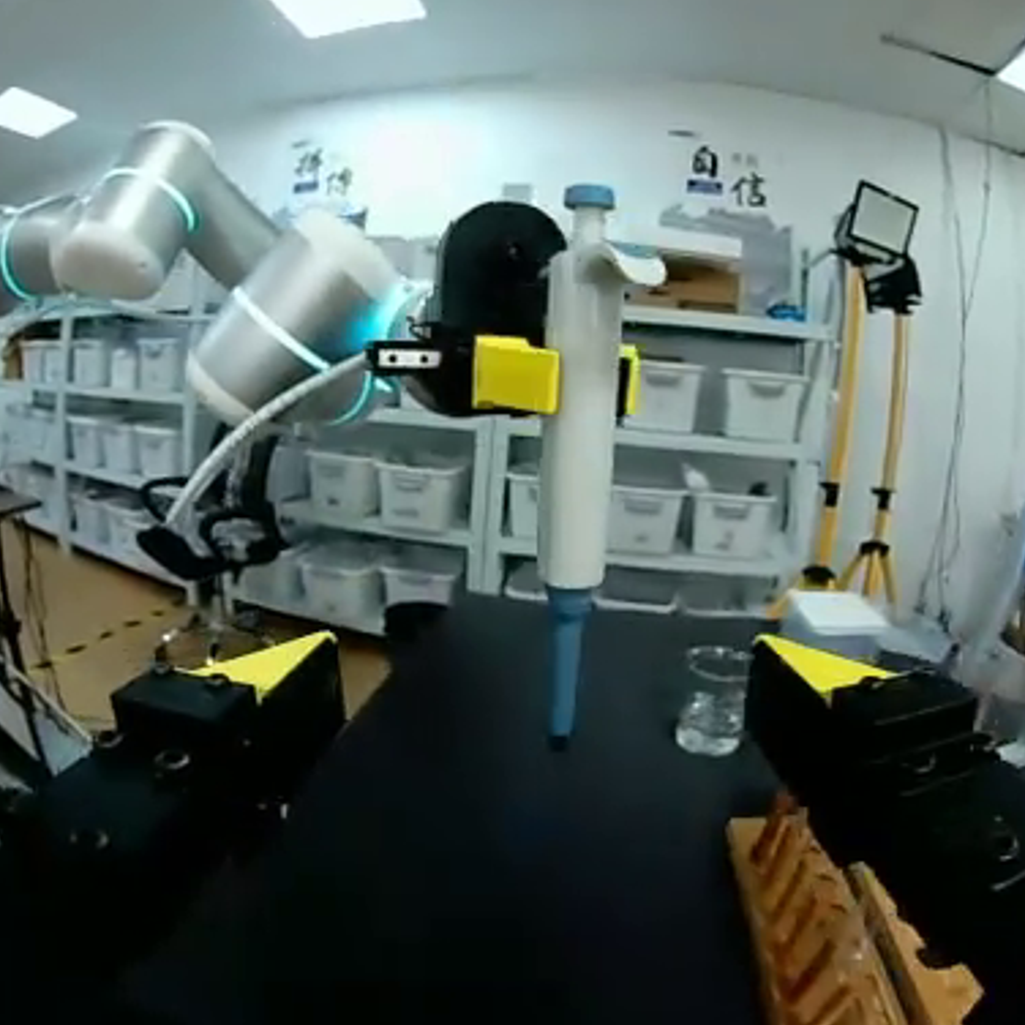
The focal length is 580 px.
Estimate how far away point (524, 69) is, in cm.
236.5
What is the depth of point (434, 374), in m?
0.271
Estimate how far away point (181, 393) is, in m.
2.170
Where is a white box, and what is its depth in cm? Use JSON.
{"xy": [764, 402], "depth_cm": 184.4}
